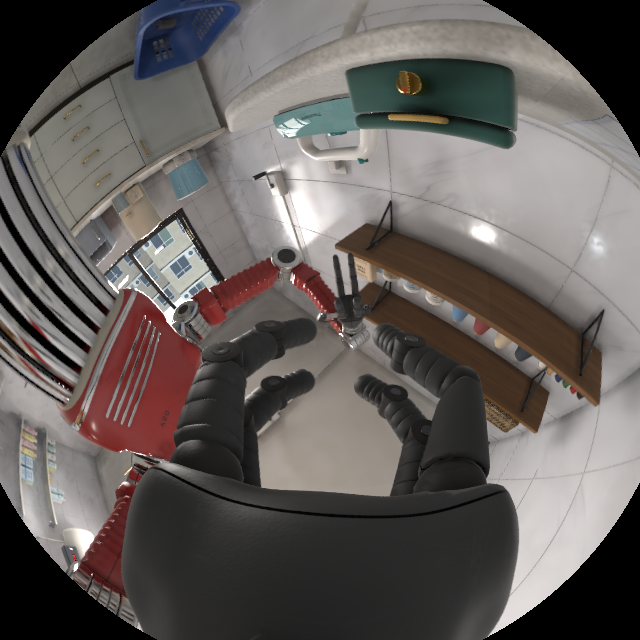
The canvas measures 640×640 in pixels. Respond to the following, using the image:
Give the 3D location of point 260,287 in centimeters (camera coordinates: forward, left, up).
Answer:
(64.8, 18.4, 10.1)

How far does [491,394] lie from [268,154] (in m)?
1.438

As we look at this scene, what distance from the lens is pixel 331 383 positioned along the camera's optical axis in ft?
5.329

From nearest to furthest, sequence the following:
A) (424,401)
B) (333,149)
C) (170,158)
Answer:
(333,149) < (170,158) < (424,401)

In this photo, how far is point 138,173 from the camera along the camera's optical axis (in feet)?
2.143

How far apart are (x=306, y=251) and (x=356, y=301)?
987 mm

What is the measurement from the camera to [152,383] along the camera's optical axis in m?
0.317

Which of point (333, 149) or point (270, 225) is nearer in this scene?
point (333, 149)

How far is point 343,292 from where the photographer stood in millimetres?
546

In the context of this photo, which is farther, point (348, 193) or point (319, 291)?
point (348, 193)

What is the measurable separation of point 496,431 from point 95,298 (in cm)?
179.9

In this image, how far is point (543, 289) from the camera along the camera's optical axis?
37.2 centimetres

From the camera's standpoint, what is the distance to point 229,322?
2.267 m

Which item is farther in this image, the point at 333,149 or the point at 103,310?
the point at 333,149

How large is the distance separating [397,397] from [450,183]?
60.2 cm

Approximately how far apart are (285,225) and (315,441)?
147.1 centimetres

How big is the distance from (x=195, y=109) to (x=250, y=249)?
4.888ft

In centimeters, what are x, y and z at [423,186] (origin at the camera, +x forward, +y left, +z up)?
(49.6, -30.1, 38.9)

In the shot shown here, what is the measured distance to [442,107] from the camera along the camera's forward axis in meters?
0.074

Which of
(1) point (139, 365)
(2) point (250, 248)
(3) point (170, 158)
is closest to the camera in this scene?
(1) point (139, 365)

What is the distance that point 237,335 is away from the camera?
6.972 feet

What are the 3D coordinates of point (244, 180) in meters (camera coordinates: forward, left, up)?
(1.198, 0.514, 0.949)

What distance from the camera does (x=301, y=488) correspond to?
116.9 cm
